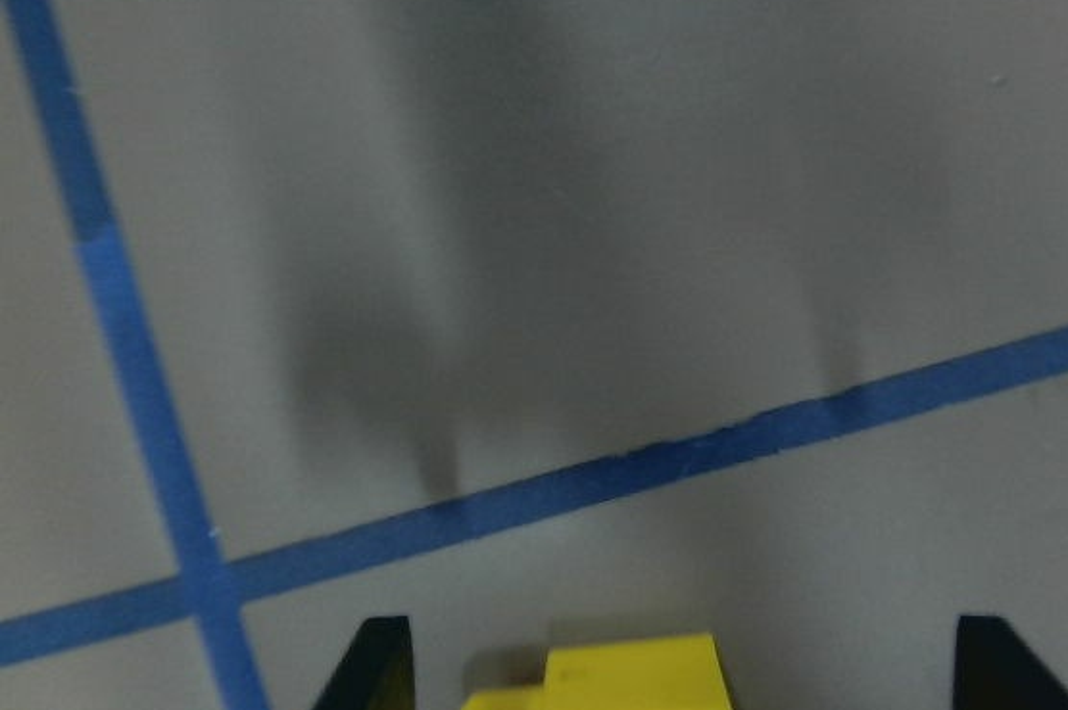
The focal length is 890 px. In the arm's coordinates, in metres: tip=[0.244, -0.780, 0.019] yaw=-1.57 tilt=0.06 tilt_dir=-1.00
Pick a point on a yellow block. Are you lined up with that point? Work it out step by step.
Yellow block: pixel (629, 703)
Going straight down, the gripper lands at: (675, 583)
Gap right in the image ≈ -0.010 m
Gap up in the image ≈ -0.019 m
Image right, in the arm's axes = (cos(yaw), sin(yaw)) = (cos(-1.57), sin(-1.57)) = (0.001, -1.000)
Image up, in the arm's axes = (-sin(yaw), cos(yaw)) = (1.000, 0.001)
Move = gap right × image right + gap up × image up = -0.010 × (0.001, -1.000) + (-0.019) × (1.000, 0.001) = (-0.019, 0.010) m
Target = tip + move = (0.244, -0.780) + (-0.019, 0.010) = (0.225, -0.770) m
Distance to move = √((-0.019)² + 0.010²) = 0.021 m
Lined up (within 0.02 m)? 0.021 ≥ 0.02, so no
